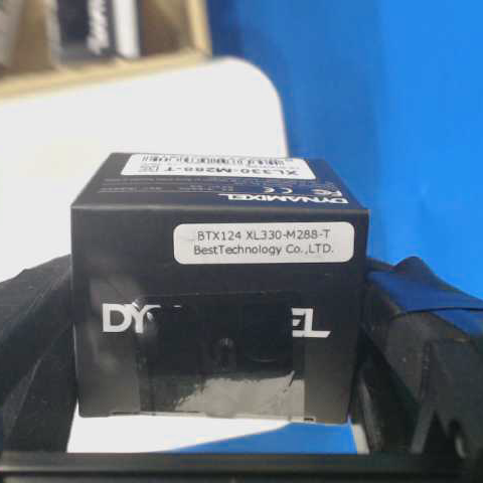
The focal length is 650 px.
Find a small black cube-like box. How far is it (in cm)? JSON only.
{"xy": [219, 264], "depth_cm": 12.3}
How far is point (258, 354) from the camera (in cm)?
13.0
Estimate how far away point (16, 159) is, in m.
0.39
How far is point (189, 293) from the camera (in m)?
0.12
